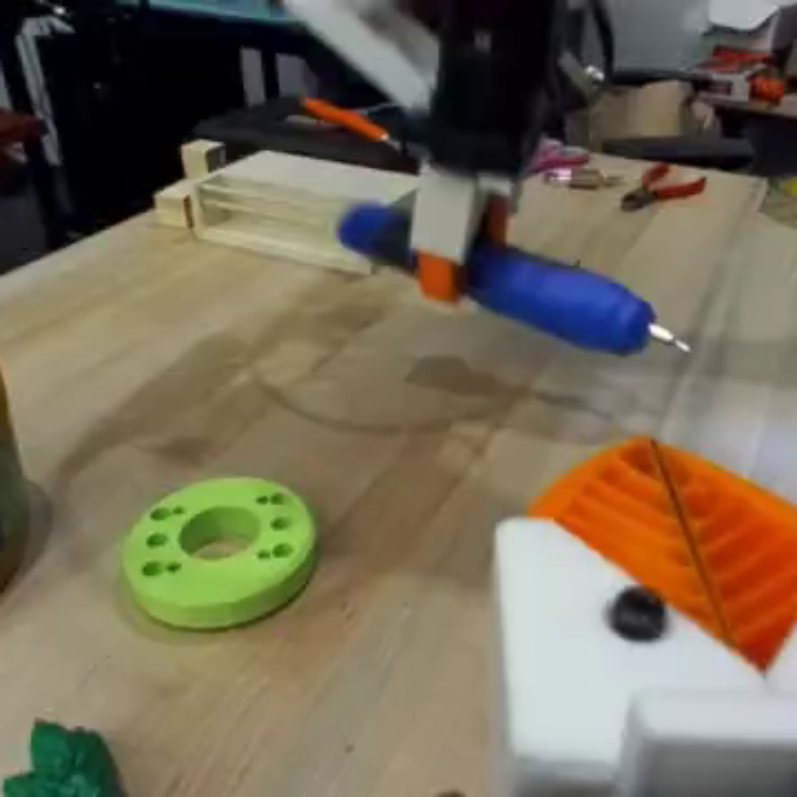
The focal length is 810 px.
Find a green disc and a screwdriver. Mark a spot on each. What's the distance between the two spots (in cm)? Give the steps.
Green disc: at (222, 543), depth ≈ 40.1 cm
Screwdriver: at (556, 297), depth ≈ 40.1 cm
Difference across the image ≈ 20.6 cm
Depth difference = 40.1 − 40.1 = 0.0 cm
Straight-line distance = √(difference across the image² + depth difference²) = √(20.6² + 0.0²) = 20.6 cm
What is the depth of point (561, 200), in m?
0.846
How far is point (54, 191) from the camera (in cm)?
254.2
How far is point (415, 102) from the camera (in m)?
0.400
